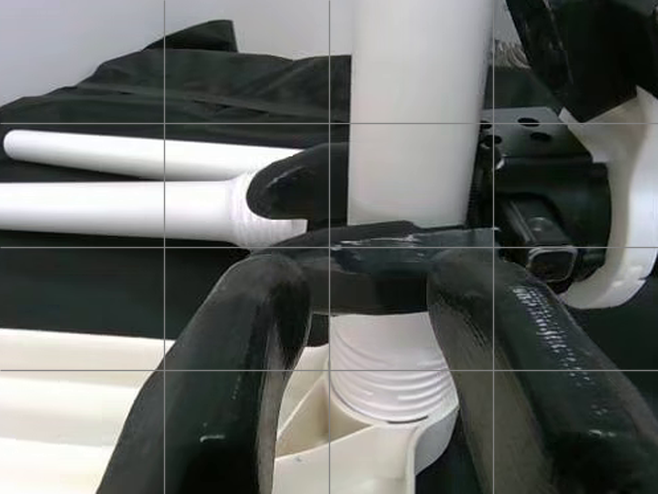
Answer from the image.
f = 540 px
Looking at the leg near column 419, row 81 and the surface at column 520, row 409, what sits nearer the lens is the surface at column 520, row 409.
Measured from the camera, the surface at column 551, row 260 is 14 centimetres away.
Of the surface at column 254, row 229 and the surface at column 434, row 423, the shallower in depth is the surface at column 434, row 423.
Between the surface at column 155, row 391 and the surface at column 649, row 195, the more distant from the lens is the surface at column 649, row 195.
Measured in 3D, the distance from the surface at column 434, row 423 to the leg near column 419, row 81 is 13 centimetres.
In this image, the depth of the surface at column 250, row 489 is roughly 6 centimetres.
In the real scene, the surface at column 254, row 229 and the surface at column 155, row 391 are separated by 27 centimetres, point to point.
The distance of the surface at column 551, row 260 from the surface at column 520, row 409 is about 9 centimetres.
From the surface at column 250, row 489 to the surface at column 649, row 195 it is 14 centimetres.
